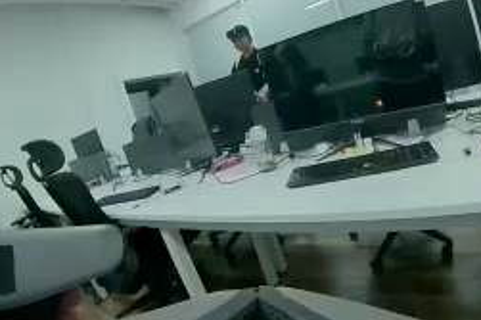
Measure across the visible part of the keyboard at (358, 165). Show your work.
True size ≈ 44.9 cm
Endpoints: (289, 180), (433, 149)
Size in the image = √((433 - 289)² + (180 - 149)²) = 147 px
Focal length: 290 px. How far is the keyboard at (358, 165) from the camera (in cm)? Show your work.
Depth = focal length · true size / size in the image = 290 · 44.9 / 147 = 88.6 cm
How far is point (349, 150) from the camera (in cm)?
108.2
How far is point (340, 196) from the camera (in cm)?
73.5
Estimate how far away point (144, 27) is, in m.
4.017
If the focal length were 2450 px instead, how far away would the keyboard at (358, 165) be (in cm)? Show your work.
Depth = focal length · true size / size in the image = 2450 · 44.9 / 147 = 748.3 cm
